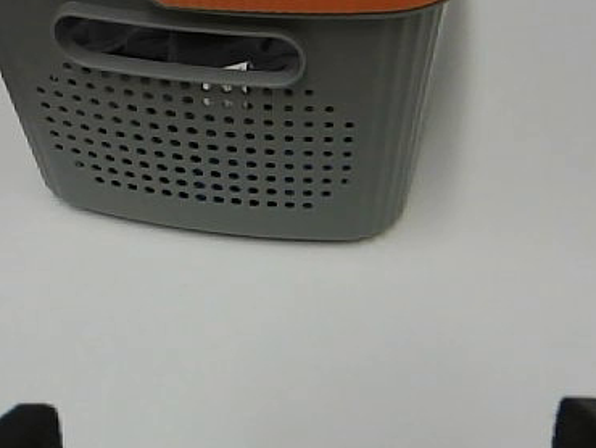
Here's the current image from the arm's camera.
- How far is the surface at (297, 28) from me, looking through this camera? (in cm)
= 35.6
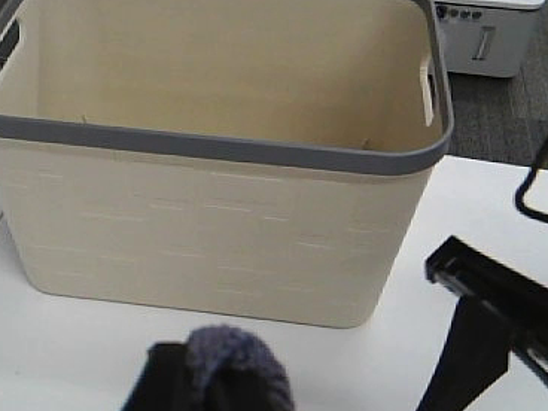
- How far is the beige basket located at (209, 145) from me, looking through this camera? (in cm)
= 50.3
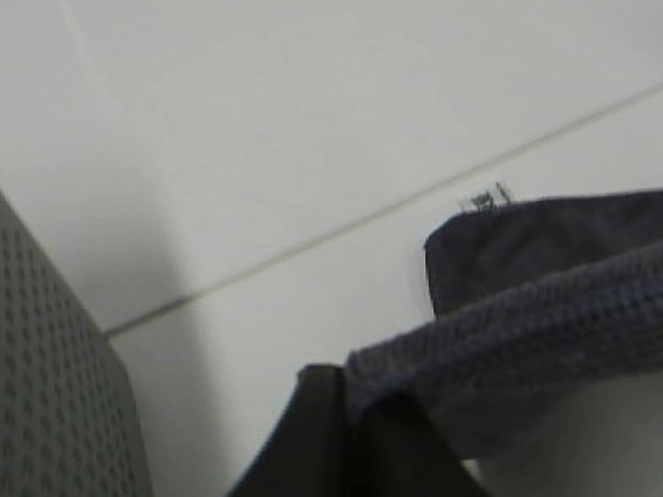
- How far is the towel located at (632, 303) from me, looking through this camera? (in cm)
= 11.2
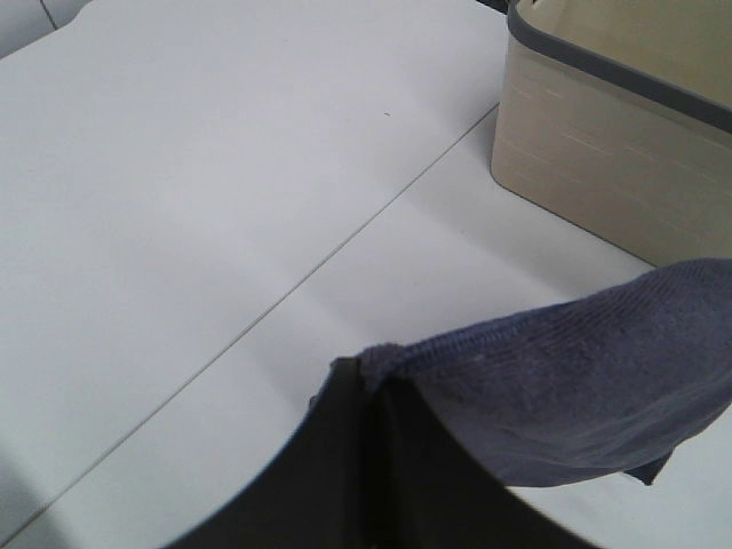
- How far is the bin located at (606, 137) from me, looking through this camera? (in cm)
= 51.8
